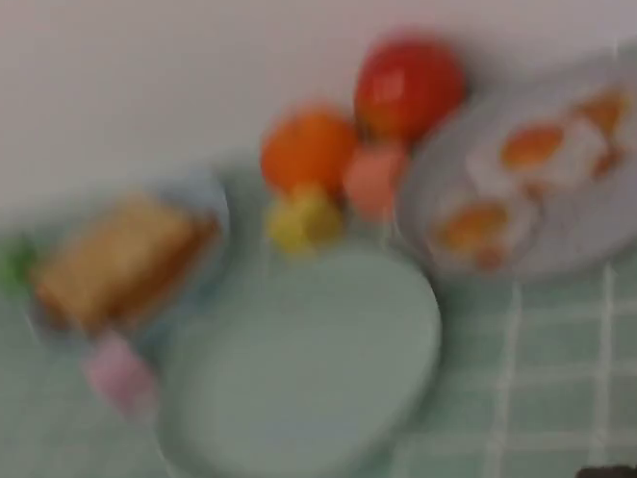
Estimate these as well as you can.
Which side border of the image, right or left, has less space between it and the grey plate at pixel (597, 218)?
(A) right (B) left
(A)
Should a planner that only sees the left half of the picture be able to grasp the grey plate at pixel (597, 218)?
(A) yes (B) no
(B)
